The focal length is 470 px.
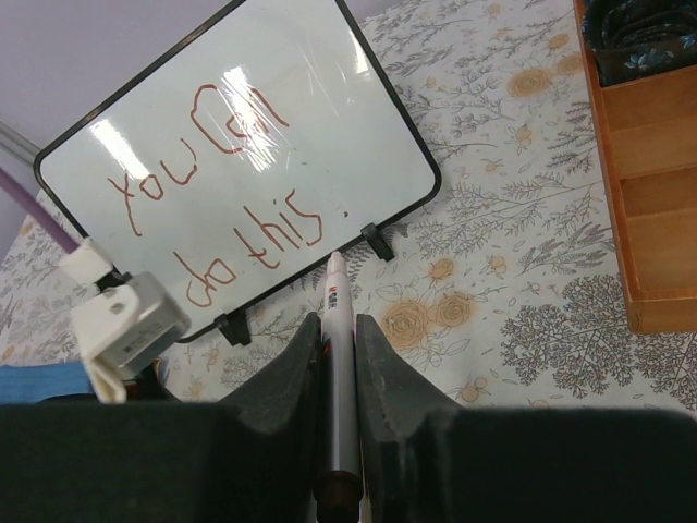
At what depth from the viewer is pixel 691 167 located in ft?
0.958

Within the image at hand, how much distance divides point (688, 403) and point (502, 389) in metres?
0.105

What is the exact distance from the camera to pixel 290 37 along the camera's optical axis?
358 millimetres

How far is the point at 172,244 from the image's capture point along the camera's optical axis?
41.9cm

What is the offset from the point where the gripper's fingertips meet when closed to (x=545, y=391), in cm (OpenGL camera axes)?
(13.1, -6.6, -16.0)

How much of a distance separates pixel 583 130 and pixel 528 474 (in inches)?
16.79

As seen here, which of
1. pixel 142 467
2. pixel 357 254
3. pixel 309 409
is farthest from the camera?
pixel 357 254

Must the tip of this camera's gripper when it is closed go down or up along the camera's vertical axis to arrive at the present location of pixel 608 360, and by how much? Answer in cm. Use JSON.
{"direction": "down", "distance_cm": 4.3}

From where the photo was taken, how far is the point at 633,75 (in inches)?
13.30

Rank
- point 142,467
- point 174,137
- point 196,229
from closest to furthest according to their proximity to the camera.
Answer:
1. point 142,467
2. point 174,137
3. point 196,229

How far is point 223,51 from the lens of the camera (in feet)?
1.193

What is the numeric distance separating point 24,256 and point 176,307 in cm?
69.8

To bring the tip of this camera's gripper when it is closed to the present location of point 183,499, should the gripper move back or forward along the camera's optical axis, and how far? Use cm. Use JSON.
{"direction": "back", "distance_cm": 11.7}

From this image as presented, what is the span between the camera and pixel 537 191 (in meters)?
0.387

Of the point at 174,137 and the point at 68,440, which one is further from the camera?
the point at 174,137

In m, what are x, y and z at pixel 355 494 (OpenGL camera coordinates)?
(0.001, -0.042, -0.085)

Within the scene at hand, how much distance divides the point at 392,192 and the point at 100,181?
0.250 m

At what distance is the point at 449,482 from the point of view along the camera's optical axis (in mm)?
37

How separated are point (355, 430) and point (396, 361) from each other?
0.057 feet

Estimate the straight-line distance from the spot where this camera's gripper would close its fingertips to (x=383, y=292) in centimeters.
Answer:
25.9

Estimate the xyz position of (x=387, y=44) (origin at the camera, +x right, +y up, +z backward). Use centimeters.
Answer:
(4.8, 27.2, -59.2)

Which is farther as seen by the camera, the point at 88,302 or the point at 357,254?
the point at 357,254

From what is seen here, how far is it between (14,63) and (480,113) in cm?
74.4

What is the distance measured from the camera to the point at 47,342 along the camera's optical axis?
23.86 inches

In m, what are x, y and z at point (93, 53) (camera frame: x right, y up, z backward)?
(-0.397, 0.322, -0.724)

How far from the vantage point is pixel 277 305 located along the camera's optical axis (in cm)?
45.4

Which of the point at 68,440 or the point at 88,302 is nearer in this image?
the point at 68,440
